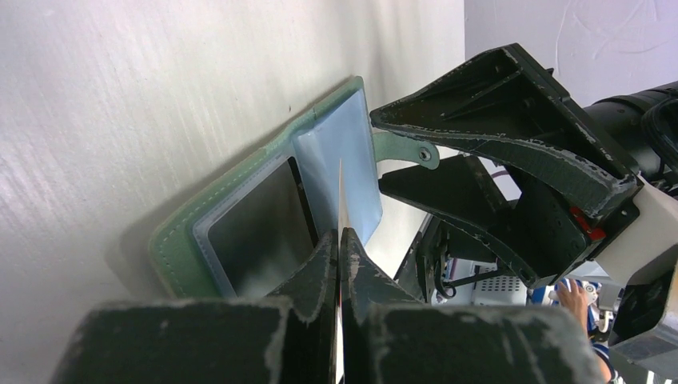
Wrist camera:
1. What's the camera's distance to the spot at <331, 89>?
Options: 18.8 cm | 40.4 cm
18.8 cm
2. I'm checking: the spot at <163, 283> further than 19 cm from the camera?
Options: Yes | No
No
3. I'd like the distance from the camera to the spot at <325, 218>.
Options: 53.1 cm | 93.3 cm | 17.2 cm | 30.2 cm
17.2 cm
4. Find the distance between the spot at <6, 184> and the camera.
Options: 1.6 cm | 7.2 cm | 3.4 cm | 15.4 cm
7.2 cm
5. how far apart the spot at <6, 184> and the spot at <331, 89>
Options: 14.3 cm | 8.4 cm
14.3 cm
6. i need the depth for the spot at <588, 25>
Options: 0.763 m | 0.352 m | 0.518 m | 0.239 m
0.518 m
